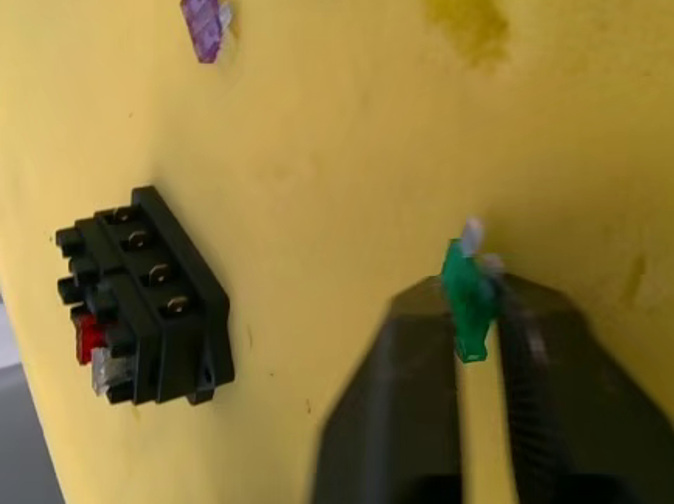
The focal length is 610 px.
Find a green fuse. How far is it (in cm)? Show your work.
Position in the image: (465, 296)
Opposite edges: (472, 219), (472, 362)
Size in the image = 362 − 219 = 143 px
Real size ≈ 2.4 cm
Depth = focal length × real size / size in the image = 610 × 2.4 / 143 = 10.2 cm
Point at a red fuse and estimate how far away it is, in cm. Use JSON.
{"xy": [89, 338], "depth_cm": 20.0}
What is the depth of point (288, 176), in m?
0.15
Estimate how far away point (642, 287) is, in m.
0.08
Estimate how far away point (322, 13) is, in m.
0.12
